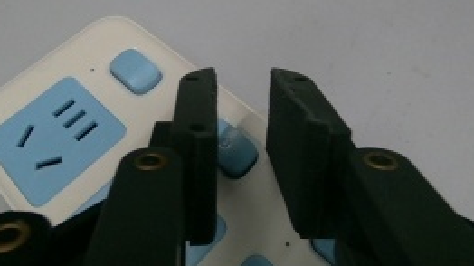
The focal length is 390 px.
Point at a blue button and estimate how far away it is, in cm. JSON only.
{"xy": [236, 152], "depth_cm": 9.9}
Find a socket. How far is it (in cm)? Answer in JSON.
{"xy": [55, 138], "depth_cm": 12.1}
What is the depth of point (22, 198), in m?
0.112
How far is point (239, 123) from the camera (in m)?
0.105
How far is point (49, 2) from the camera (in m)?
0.196
